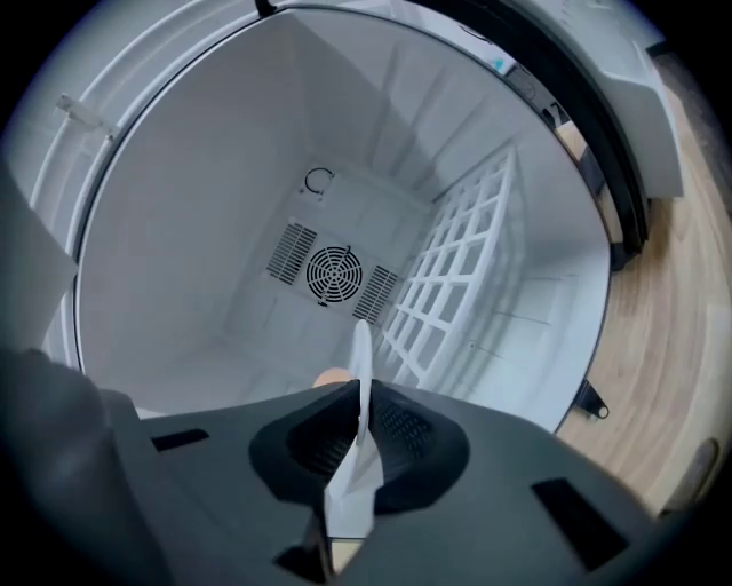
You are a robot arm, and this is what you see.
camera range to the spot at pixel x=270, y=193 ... 20 centimetres
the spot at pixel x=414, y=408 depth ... 7 centimetres
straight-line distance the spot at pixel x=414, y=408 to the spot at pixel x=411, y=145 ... 24 centimetres
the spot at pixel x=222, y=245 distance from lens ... 16 centimetres
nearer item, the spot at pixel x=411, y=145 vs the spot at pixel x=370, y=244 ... the spot at pixel x=411, y=145
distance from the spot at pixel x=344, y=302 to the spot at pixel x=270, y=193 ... 19 centimetres
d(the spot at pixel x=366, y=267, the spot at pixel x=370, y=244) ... 4 centimetres
